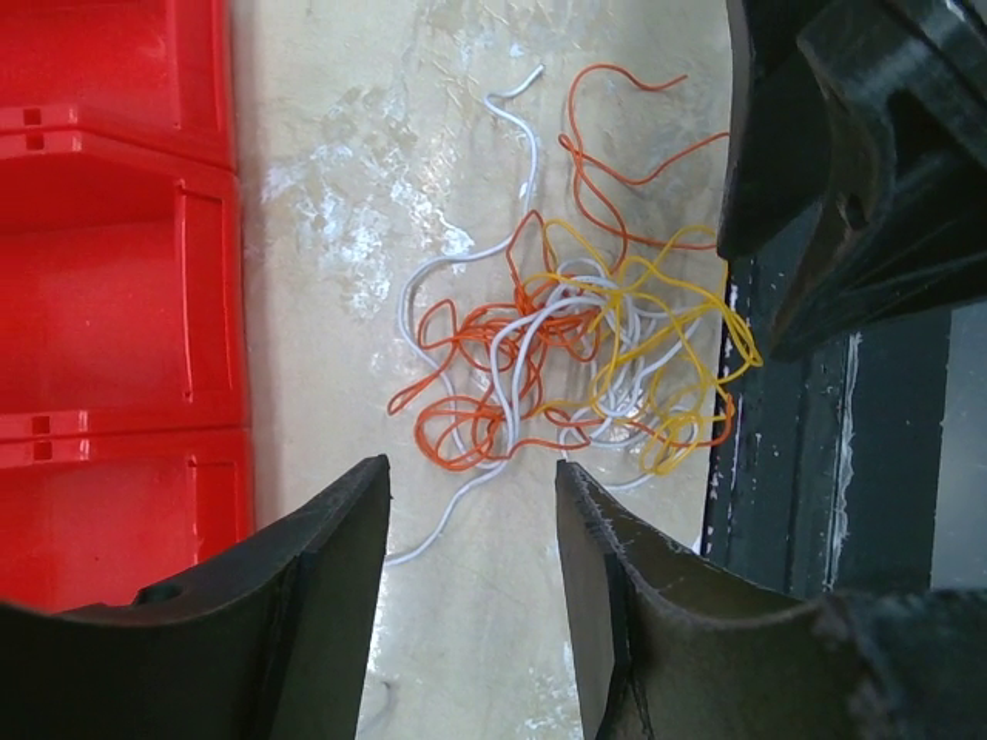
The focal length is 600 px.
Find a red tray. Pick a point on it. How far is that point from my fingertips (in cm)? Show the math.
Where the fingertips would meet: at (469, 474), depth ≈ 14.8 cm
Red tray: at (121, 301), depth ≈ 30.8 cm
Forward = object depth - fingertip depth = 30.8 - 14.8 = 16.0 cm
Right of the fingertips ≈ -18.9 cm
Down from the fingertips ≈ -6.2 cm
Distance = √(forward² + right² + down²) = √(16.0² + (-18.9)² + (-6.2)²) = 25.5 cm
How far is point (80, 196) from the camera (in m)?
0.271
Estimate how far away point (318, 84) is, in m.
0.318
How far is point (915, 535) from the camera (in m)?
0.293
